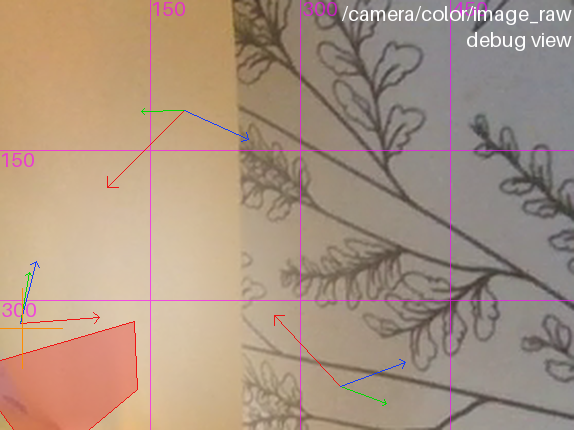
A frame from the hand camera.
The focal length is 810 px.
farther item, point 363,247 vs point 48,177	point 48,177
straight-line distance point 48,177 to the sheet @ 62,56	2 centimeters
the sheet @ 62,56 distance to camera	10 centimeters
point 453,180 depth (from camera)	7 centimeters
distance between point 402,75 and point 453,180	1 centimeter
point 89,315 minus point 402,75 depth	4 centimeters
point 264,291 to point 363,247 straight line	2 centimeters
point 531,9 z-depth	6 centimeters
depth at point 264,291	10 centimeters
